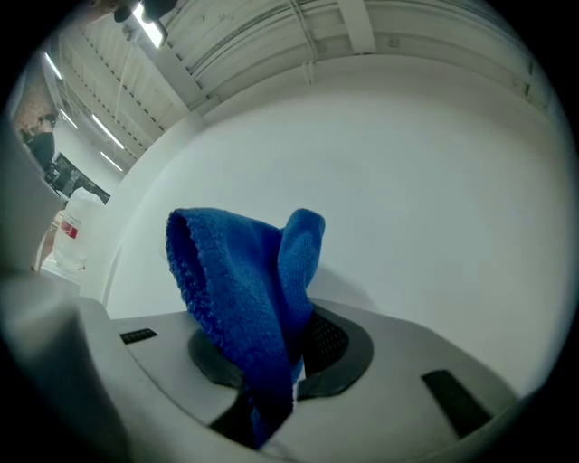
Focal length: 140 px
- Estimate the camera's range to the spot at pixel (301, 321). Report lengths in centimeters. Answer in a sentence.
- It's about 7.2 cm away.
- Please tell me the depth of the spot at pixel (283, 306) as seen from the camera. Report lengths in centimeters. Answer in a sentence.
- The spot at pixel (283, 306) sits about 7.3 cm away.
- From the spot at pixel (283, 306), how far is the spot at pixel (301, 321)? Report lengths in centimeters. Answer in a sentence.
- My estimate is 1.5 cm.
